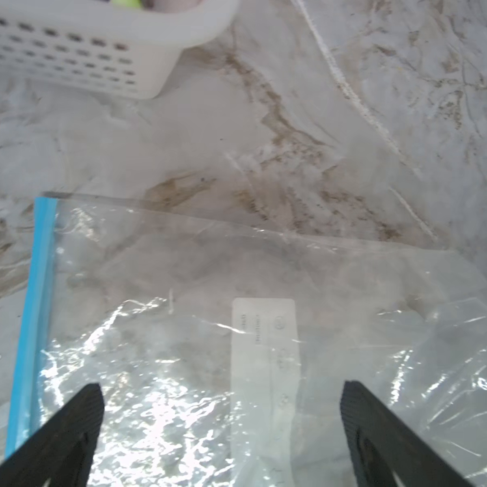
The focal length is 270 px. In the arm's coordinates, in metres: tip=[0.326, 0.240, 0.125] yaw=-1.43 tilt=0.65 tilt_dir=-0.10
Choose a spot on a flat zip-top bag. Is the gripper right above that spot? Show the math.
Flat zip-top bag: at (261, 270)
Where the gripper would land: (194, 339)
Error right in the picture ≈ 0.053 m
Error up in the picture ≈ 0.047 m
Picture right, in the arm's axes = (cos(yaw), sin(yaw)) = (cos(-1.43), sin(-1.43)) = (0.140, -0.990)
Picture up, in the arm's axes = (-sin(yaw), cos(yaw)) = (0.990, 0.140)
Move = error right · picture right + error up · picture up = 0.053 · (0.140, -0.990) + 0.047 · (0.990, 0.140) = (0.054, -0.046) m
Target = tip + move = (0.326, 0.240) + (0.054, -0.046) = (0.380, 0.194) m
Length of the move = √(0.054² + (-0.046)²) = 0.071 m
Lined up (within 0.02 m)? 0.071 ≥ 0.02, so no
